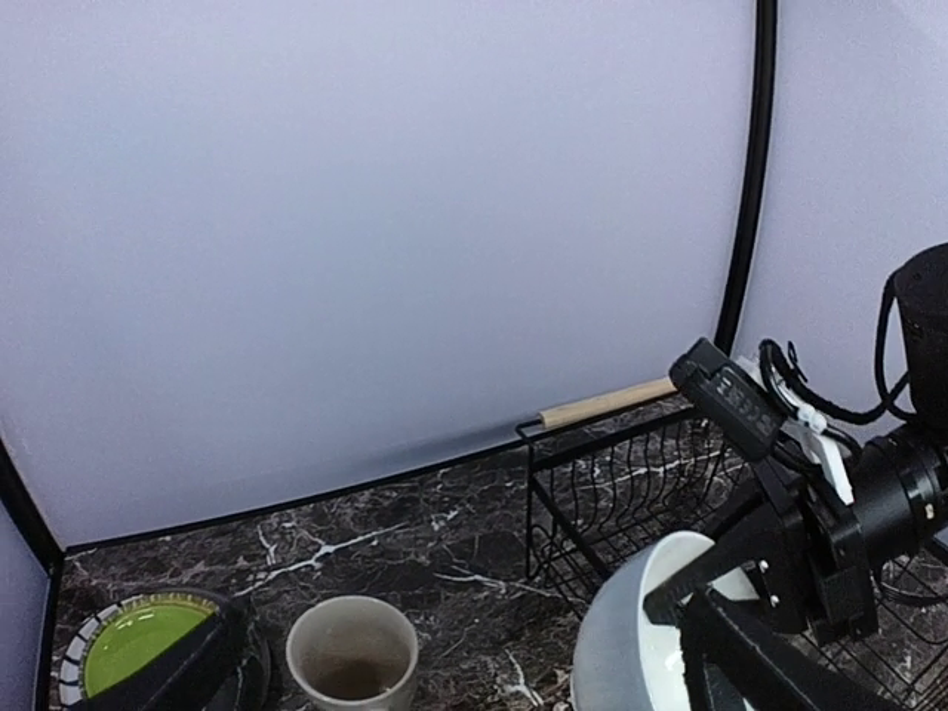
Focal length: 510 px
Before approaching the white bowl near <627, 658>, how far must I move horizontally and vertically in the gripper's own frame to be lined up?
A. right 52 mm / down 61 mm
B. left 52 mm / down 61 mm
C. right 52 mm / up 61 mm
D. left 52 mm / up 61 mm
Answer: A
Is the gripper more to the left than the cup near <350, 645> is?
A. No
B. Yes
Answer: A
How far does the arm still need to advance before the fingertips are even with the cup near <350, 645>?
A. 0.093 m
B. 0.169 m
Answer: B
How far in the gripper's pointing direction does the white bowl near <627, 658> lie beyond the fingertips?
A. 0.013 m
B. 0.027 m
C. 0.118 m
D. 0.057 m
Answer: B
